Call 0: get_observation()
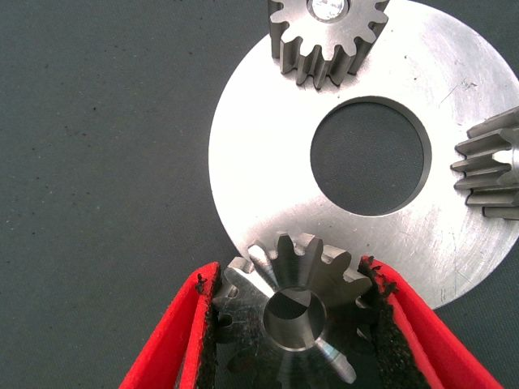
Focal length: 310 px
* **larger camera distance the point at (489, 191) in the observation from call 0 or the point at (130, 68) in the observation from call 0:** point at (130, 68) in the observation from call 0
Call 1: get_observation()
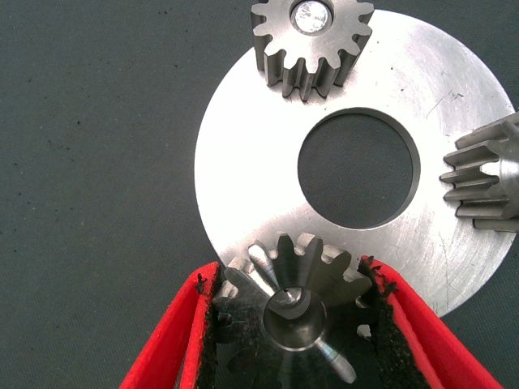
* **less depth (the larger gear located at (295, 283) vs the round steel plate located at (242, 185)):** larger gear
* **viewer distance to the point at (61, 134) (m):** 0.14
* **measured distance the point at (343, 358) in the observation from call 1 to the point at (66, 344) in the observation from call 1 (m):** 0.12
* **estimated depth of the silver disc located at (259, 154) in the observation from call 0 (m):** 0.13
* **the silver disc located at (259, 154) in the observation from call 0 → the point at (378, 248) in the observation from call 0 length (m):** 0.06
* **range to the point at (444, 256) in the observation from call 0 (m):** 0.13
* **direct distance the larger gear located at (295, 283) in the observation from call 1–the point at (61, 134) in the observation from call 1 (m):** 0.13
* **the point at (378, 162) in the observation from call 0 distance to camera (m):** 0.14
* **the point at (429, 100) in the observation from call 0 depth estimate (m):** 0.13
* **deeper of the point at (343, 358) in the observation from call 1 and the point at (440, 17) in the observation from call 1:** point at (440, 17) in the observation from call 1
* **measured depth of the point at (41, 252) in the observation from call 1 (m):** 0.14
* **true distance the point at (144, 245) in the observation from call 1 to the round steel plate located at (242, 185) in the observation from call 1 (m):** 0.05
